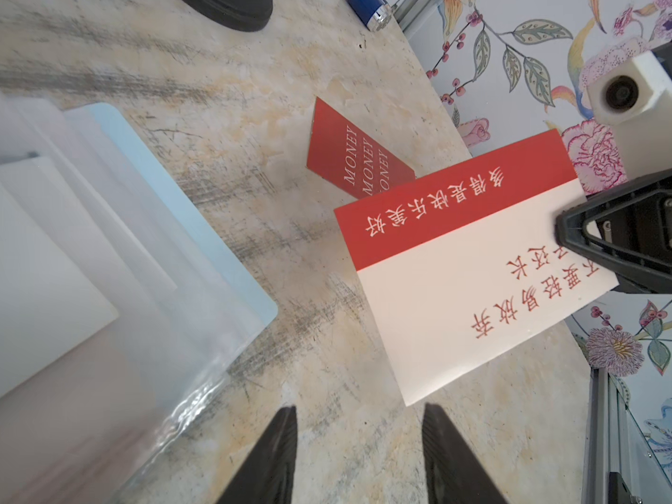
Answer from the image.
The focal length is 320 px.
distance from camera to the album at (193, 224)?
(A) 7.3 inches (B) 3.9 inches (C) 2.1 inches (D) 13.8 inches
A
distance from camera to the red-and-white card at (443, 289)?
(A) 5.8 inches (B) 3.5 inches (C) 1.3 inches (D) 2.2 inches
A
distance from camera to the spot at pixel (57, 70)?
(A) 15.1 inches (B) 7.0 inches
B
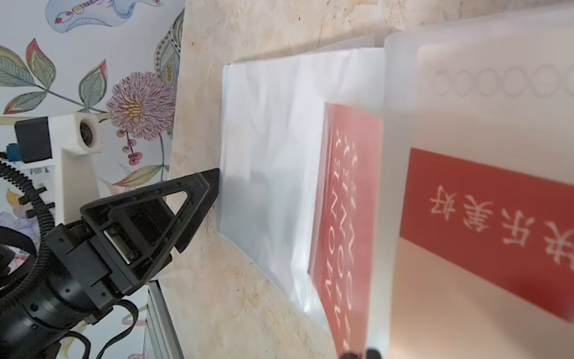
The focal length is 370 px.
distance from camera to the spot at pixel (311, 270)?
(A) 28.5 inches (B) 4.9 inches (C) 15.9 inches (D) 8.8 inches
D
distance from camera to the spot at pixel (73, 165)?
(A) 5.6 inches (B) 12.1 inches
B
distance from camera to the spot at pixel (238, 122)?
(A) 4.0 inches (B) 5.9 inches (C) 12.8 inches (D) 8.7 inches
C
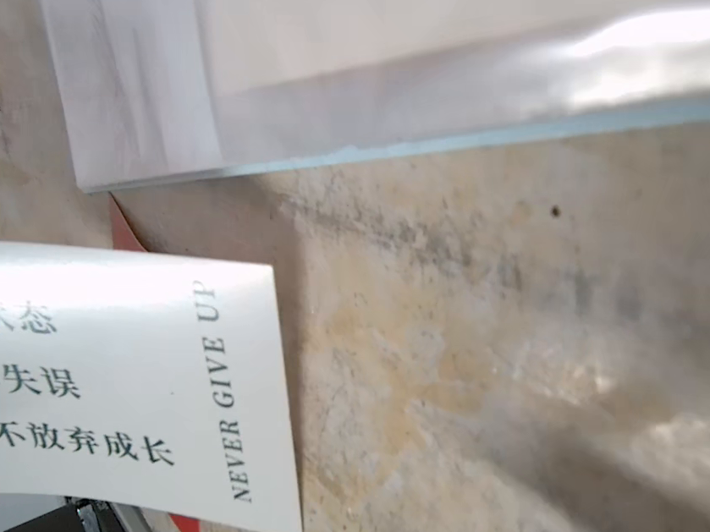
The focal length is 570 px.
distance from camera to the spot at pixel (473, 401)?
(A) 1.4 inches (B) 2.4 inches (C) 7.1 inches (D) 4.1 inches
D
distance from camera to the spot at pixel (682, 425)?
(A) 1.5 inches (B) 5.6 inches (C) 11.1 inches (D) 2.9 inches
D
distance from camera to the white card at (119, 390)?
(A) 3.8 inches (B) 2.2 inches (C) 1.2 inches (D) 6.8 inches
D
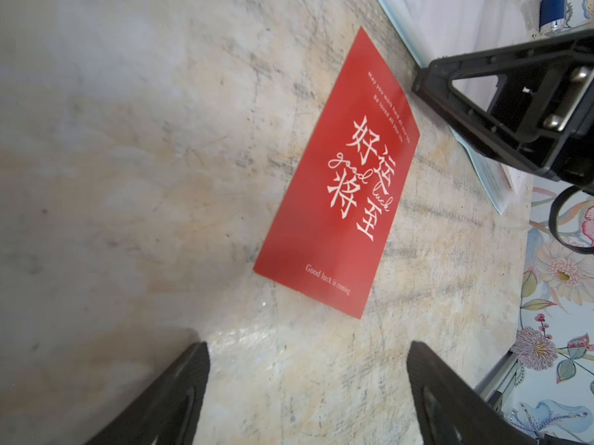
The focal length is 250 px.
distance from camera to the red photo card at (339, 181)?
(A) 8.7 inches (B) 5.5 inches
B
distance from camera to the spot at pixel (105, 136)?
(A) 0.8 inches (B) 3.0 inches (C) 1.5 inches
B
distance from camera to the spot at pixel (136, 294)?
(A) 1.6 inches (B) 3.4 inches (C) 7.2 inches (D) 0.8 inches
B
